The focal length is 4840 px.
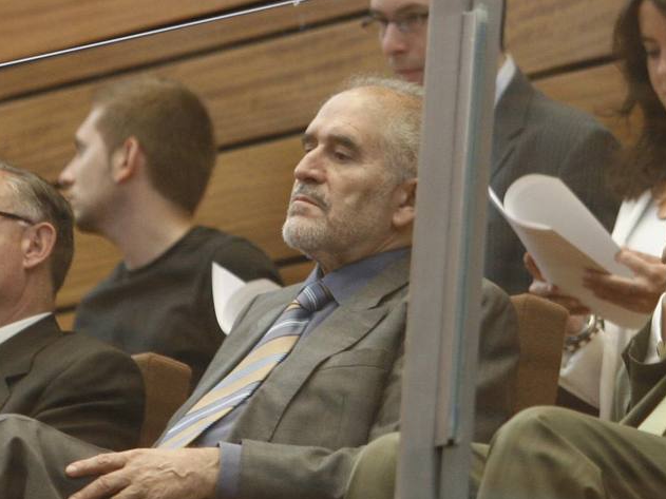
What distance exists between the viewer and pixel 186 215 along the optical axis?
6.08 meters

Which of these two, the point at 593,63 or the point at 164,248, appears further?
the point at 164,248

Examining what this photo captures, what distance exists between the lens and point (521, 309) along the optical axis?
4970 millimetres

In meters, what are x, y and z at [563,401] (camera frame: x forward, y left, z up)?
(4.87, -0.23, -0.15)

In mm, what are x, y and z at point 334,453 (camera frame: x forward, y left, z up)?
(5375, -1, -226)

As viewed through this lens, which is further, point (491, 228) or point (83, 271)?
point (83, 271)

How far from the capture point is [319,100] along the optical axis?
18.4ft

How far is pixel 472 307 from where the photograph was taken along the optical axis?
5041 millimetres

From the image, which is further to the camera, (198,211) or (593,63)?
(198,211)

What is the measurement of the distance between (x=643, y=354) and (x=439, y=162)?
35 cm

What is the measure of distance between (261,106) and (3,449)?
506mm

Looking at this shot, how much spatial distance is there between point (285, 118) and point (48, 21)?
431cm

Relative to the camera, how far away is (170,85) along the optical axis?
225 inches

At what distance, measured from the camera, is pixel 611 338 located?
4.98 metres

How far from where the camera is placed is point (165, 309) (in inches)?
234

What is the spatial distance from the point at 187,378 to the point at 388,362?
0.35 meters

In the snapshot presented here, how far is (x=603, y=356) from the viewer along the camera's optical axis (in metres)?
4.94

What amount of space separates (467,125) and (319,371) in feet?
2.42

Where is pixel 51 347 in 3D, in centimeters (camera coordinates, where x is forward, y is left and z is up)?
(629, 37, -13)

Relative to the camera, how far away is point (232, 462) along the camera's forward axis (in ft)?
17.8

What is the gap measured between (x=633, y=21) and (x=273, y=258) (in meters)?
1.02
